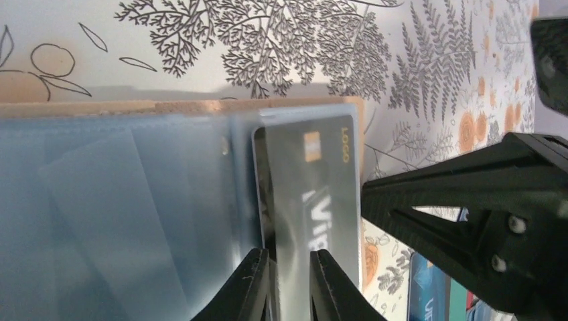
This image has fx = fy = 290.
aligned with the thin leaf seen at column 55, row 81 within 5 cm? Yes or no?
No
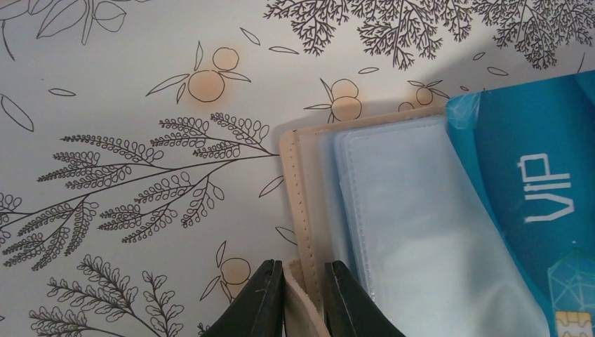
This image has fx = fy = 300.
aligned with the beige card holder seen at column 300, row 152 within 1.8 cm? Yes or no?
No
